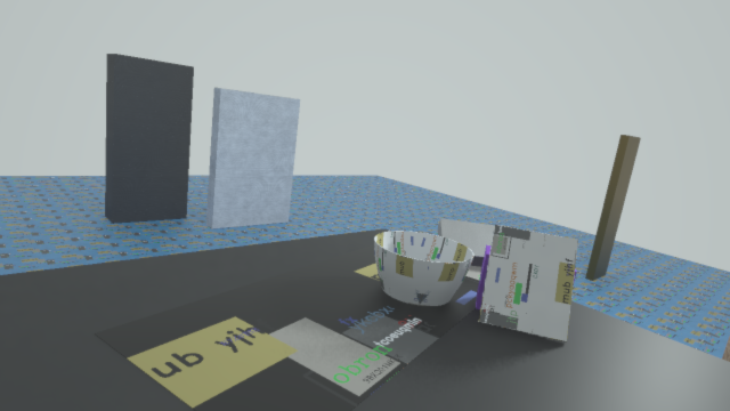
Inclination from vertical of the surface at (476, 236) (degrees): 62
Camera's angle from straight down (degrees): 78
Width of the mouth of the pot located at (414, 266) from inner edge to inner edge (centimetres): 13
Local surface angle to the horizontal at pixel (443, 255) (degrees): 75
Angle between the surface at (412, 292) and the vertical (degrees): 21
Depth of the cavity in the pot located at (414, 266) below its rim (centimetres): 6
